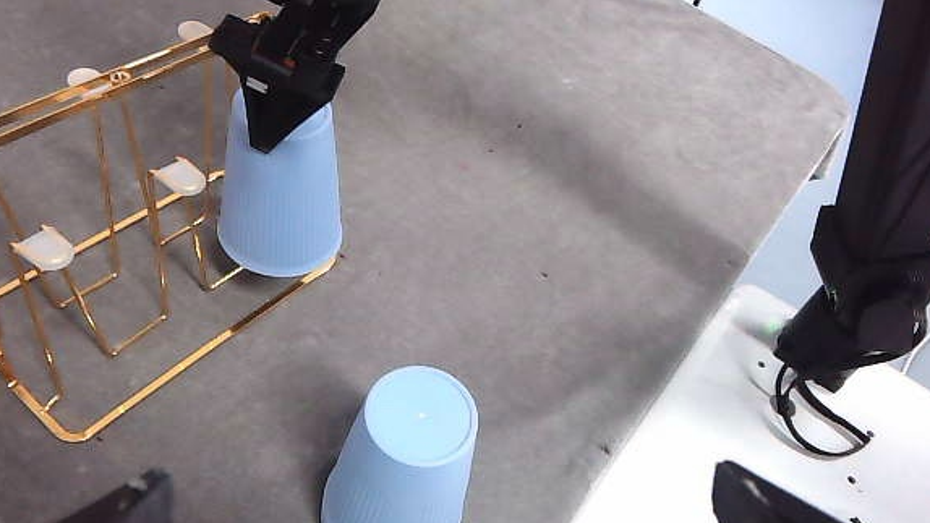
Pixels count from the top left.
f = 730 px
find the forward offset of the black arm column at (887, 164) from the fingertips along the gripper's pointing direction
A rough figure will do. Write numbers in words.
thirty-four centimetres
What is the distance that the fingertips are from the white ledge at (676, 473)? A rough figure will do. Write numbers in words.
forty-three centimetres
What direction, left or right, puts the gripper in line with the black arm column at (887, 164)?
right
